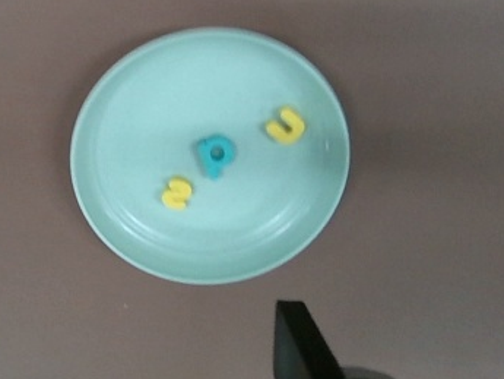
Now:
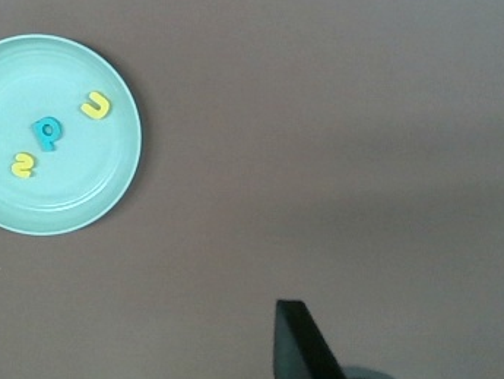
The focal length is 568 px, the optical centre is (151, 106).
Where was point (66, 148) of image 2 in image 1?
[237, 177]
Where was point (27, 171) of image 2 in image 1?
[180, 202]
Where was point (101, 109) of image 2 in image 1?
[293, 131]
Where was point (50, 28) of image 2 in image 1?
[237, 16]
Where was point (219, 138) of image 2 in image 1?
[438, 177]
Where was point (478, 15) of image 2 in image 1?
out of view
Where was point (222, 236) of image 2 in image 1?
[413, 291]
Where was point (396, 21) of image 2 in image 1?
out of view
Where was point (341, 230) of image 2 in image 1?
out of view
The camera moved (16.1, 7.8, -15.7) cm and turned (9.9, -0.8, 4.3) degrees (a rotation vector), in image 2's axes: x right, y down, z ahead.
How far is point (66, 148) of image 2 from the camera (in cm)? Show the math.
Match in image 1: (237, 177)
Lens distortion: small
Without the rotation = (237, 177) rotated by (-9.9, 0.8, -4.3) degrees = (258, 273)
Shift in x = 258 - 66 = 192 px
Pixels from centre = 258 - 151 = 107 px
Depth = (focal length × move right - pixels from centre × move ahead) / shift = (568 × 16.1 - 107 × (-15.7)) / 192 = (9144.8 - (-1679.9)) / 192 = 10824.7 / 192 = 56.4 cm
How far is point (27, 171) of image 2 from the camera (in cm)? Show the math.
Match in image 1: (180, 202)
Lens distortion: small
Without the rotation = (180, 202) rotated by (-9.9, 0.8, -4.3) degrees = (201, 304)
Shift in x = 201 - 27 = 174 px
Pixels from centre = 201 - 151 = 50 px
Depth = (focal length × move right - pixels from centre × move ahead) / shift = (568 × 16.1 - 50 × (-15.7)) / 174 = (9144.8 - (-785)) / 174 = 9929.8 / 174 = 57.1 cm
